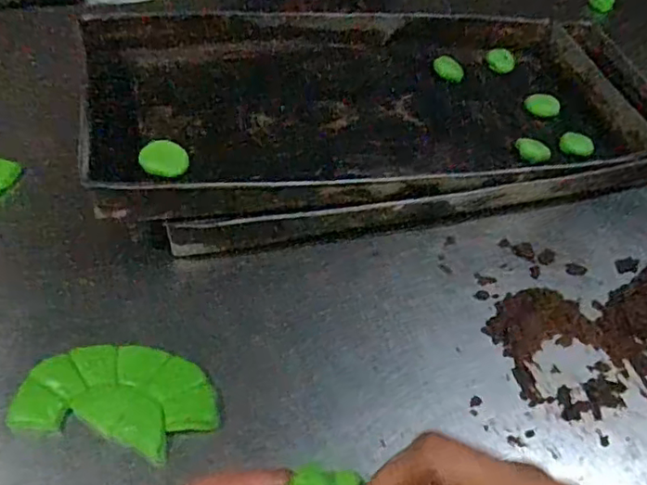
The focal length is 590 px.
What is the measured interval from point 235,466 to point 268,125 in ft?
1.564

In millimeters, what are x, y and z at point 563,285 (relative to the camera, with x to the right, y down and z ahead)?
(315, 56, 771)

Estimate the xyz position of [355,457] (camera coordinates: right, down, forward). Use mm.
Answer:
(33, 226, 616)

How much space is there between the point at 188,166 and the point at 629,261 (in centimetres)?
61.4

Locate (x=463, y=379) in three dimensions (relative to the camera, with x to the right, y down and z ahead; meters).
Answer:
(0.163, 0.160, 0.682)

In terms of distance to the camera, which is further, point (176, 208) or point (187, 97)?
point (187, 97)

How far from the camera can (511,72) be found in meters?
1.057

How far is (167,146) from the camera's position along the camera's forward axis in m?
0.773

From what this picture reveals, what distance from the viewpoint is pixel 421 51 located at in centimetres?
101.9

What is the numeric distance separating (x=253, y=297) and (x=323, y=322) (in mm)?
95

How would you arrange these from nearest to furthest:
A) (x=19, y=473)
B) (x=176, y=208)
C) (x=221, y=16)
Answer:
(x=19, y=473) → (x=176, y=208) → (x=221, y=16)

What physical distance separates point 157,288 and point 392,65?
1.791 ft

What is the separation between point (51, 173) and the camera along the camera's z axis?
798 millimetres

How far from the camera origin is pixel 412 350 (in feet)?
2.339

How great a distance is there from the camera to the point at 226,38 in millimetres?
961

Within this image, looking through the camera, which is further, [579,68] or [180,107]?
[579,68]

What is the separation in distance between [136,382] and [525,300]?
0.480 meters

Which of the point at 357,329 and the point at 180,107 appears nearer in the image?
the point at 357,329

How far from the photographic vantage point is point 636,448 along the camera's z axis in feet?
2.080

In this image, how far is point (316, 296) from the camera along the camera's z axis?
0.766m

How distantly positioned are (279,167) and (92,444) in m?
0.410

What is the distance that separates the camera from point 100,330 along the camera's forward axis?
0.679 metres

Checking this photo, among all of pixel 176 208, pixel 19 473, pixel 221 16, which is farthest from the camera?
pixel 221 16
